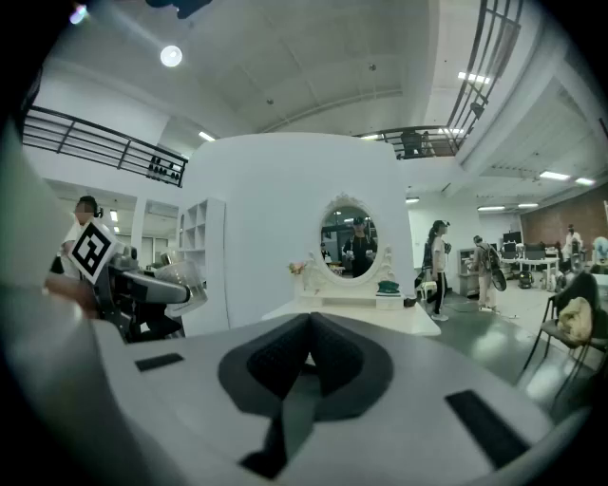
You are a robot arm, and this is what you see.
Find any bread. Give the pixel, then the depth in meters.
not found
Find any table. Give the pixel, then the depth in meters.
(351, 312), 0.85 metres
